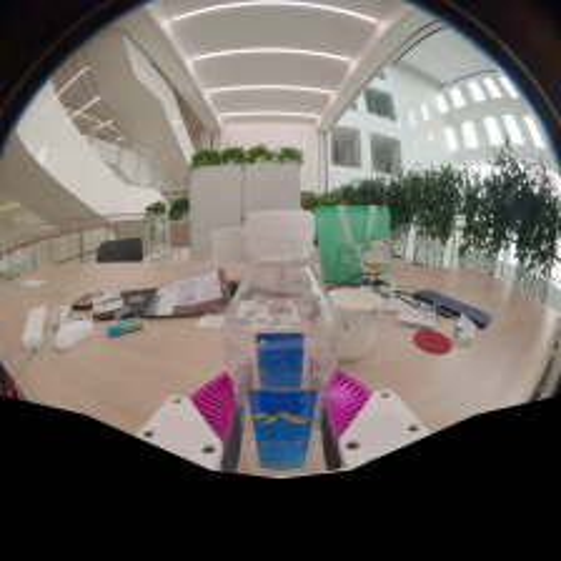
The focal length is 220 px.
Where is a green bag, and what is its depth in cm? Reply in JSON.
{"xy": [351, 241], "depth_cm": 66.3}
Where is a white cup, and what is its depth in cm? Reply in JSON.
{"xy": [356, 309], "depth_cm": 27.9}
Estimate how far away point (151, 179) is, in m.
4.464
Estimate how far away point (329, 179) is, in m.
6.663
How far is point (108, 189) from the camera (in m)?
2.877
